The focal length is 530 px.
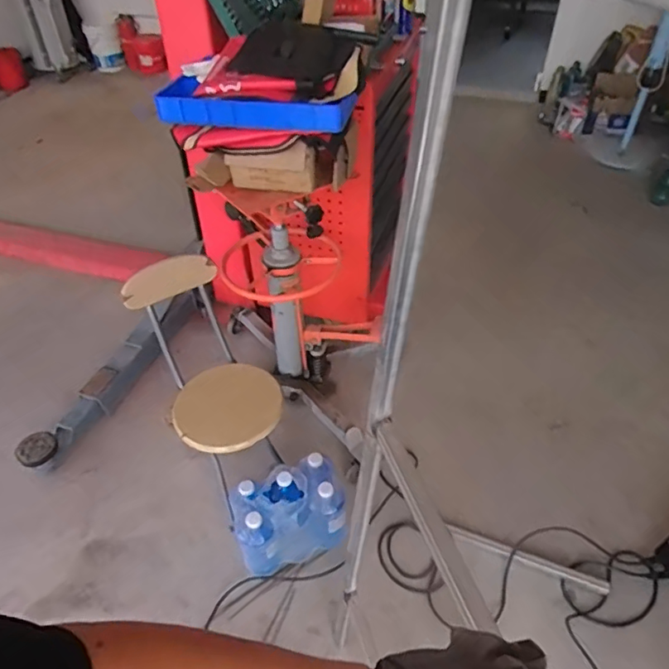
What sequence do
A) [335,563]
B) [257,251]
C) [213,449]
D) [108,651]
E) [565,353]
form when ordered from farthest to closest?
1. [565,353]
2. [257,251]
3. [335,563]
4. [213,449]
5. [108,651]

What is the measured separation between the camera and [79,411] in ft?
5.913

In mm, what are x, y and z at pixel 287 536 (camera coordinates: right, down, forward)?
(-124, 533, 1405)

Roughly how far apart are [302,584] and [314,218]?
39.23 inches

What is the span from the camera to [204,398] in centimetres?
136.0

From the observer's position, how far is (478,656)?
17.35 inches

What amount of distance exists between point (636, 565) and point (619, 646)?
0.719ft

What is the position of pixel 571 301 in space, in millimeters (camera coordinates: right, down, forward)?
(897, -124, 2009)

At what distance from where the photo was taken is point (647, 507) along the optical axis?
61.40 inches

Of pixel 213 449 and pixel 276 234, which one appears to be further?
pixel 276 234

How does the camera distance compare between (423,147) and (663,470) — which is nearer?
(423,147)

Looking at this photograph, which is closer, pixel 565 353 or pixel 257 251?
pixel 257 251

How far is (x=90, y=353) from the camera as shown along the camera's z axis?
2227 mm

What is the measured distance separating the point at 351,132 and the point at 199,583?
1.282 meters

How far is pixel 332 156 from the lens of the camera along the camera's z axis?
4.150ft

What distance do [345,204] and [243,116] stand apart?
549 millimetres

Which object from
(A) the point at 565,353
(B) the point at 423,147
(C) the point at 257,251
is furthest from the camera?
(A) the point at 565,353

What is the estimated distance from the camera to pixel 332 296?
1.939 m

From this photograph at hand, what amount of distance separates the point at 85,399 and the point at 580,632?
1.630 metres

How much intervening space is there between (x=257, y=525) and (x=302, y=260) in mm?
736

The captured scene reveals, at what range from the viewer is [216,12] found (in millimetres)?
1439

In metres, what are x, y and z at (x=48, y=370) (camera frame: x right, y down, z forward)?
(-1.179, 0.148, 2.189)

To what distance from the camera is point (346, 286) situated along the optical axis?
1.916 metres
